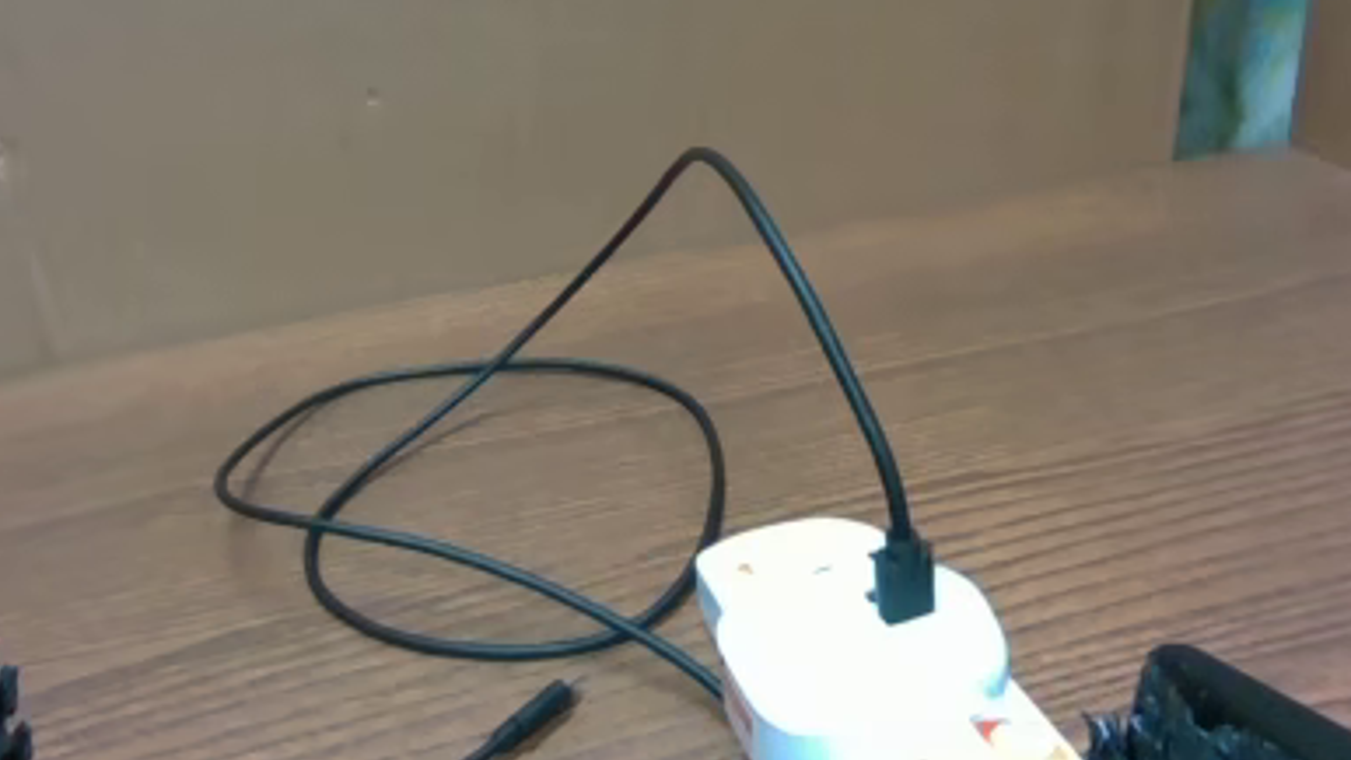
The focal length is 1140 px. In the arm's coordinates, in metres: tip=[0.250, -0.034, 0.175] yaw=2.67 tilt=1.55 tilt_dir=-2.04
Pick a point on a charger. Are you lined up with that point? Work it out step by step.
Charger: at (848, 649)
Spot straight below the gripper: below the picture
Error right in the picture ≈ 0.048 m
Error up in the picture ≈ 0.139 m
Picture right, in the arm's axes = (cos(yaw), sin(yaw)) = (cos(2.67), sin(2.67)) = (-0.891, 0.454)
Picture up, in the arm's axes = (-sin(yaw), cos(yaw)) = (-0.454, -0.891)
Move = error right × picture right + error up × picture up = 0.048 × (-0.891, 0.454) + 0.139 × (-0.454, -0.891) = (-0.106, -0.102) m
Goal = tip + move = (0.250, -0.034) + (-0.106, -0.102) = (0.144, -0.136) m
Distance to move = √((-0.106)² + (-0.102)²) = 0.147 m
Lined up (within 0.02 m)? 0.147 ≥ 0.02, so no
